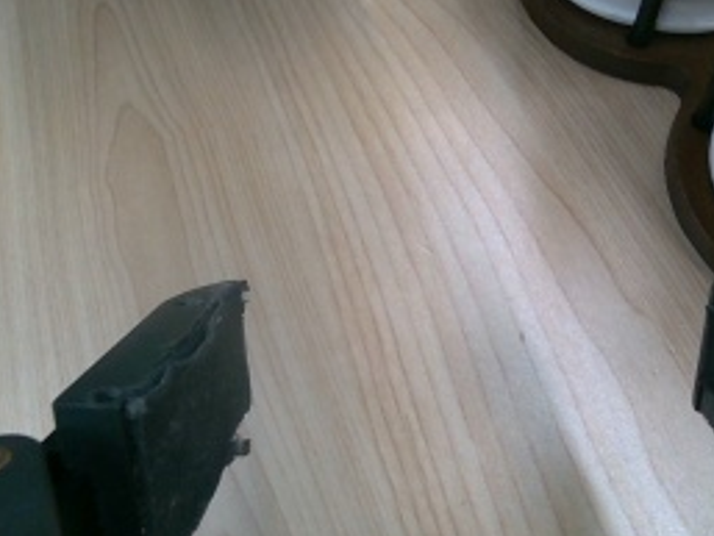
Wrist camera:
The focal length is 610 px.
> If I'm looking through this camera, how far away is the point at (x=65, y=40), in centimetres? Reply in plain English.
25.7 cm.
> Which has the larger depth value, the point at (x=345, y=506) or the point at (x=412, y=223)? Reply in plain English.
The point at (x=412, y=223).
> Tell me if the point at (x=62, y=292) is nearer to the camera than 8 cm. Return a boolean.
False
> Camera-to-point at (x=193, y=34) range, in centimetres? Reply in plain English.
It's roughly 24.6 cm from the lens.
